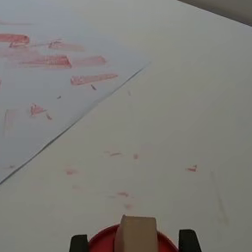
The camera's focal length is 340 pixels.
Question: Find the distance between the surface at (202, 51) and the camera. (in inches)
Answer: ~13.6 inches

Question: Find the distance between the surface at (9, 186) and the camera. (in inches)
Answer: ~9.0 inches

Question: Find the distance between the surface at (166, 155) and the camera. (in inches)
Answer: ~10.3 inches

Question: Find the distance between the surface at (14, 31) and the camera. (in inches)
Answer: ~13.0 inches

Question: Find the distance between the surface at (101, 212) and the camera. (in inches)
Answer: ~8.8 inches

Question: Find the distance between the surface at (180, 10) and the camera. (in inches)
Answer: ~15.1 inches

